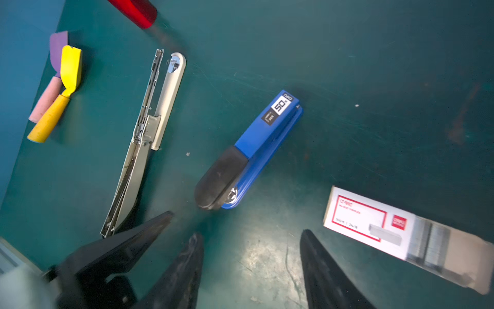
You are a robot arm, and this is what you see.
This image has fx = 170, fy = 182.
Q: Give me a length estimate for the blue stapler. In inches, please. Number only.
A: 5.4
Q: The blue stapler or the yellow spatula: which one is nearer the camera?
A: blue stapler
